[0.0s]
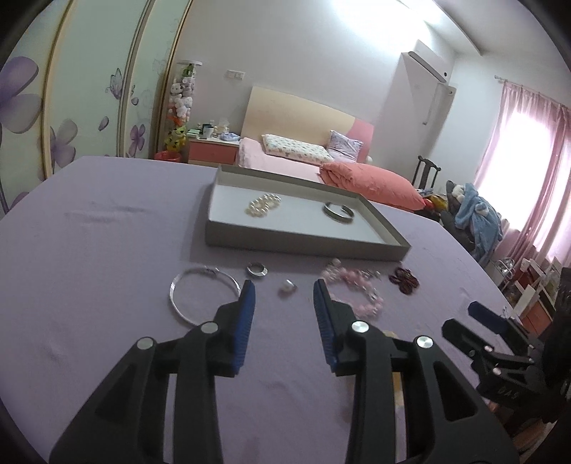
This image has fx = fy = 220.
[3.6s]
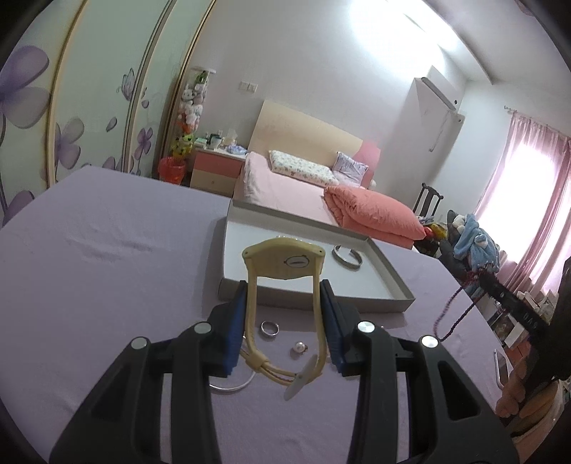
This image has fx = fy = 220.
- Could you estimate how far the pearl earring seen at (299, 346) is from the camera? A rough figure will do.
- Around 218 mm
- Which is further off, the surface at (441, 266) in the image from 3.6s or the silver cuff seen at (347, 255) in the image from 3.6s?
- The surface at (441, 266) in the image from 3.6s
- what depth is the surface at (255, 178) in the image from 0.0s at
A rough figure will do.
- Around 424 mm
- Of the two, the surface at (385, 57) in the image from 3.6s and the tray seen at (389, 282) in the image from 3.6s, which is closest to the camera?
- The tray seen at (389, 282) in the image from 3.6s
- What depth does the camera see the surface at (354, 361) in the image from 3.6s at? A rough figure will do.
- Around 61 mm
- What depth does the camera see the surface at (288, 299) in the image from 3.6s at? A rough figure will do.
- Around 260 mm
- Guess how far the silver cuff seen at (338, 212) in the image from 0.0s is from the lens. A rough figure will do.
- Around 444 mm
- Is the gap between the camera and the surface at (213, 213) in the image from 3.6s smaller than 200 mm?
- Nope
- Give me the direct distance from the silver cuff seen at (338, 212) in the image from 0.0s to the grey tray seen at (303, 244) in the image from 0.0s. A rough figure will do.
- Around 194 mm
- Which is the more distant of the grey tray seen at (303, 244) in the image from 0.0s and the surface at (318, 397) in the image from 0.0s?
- The grey tray seen at (303, 244) in the image from 0.0s
